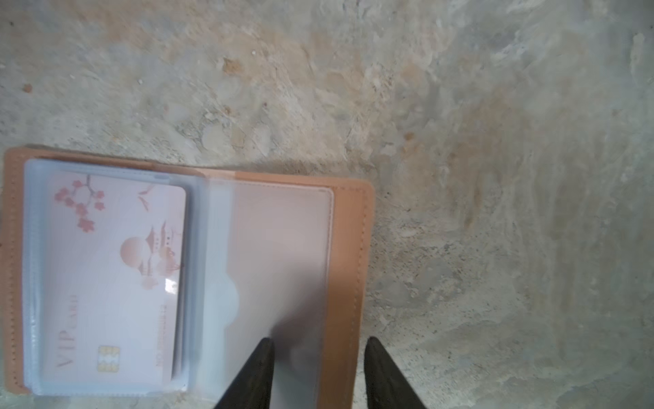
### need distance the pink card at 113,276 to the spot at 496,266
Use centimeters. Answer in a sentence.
Measured in 3D, the distance from the pink card at 113,276 to the spot at 496,266 is 19 centimeters.

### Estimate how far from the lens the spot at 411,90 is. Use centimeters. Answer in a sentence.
Relative to the camera, the spot at 411,90 sits at a depth of 12 centimeters.

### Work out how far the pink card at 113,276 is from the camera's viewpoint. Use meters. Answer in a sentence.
The pink card at 113,276 appears at a camera distance of 0.10 meters.

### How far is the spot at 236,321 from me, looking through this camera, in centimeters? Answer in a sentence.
The estimated depth of the spot at 236,321 from the camera is 11 centimeters.

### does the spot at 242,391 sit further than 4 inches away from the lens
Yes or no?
No.

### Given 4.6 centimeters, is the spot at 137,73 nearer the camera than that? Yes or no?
No.

